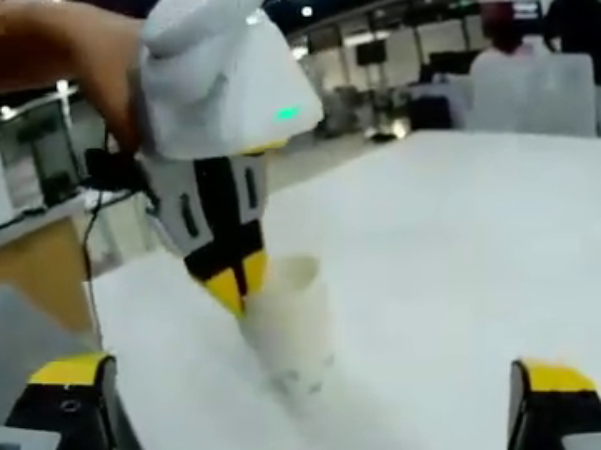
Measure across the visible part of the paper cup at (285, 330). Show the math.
Real size: about 6.4 cm
Edges: (243, 336), (331, 325)
Apparent size = sqrt((331 - 243)^2 + (336 - 325)^2) = 89 px
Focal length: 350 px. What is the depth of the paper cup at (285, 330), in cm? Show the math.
Depth = focal length * real size / apparent size = 350 * 6.4 / 89 = 25.2 cm
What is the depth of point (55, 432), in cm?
5.4
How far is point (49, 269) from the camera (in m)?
1.604
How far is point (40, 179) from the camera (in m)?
4.945
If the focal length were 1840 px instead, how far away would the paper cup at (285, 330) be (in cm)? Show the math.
Depth = focal length * real size / apparent size = 1840 * 6.4 / 89 = 132.3 cm
